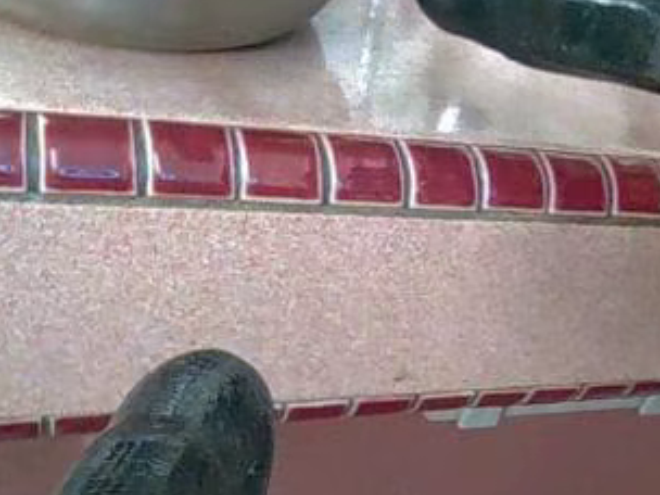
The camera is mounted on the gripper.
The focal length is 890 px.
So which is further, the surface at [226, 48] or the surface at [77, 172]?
The surface at [226, 48].
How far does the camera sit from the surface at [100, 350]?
Approx. 20.6 cm.
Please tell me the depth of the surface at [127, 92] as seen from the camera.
Approx. 19.9 cm.
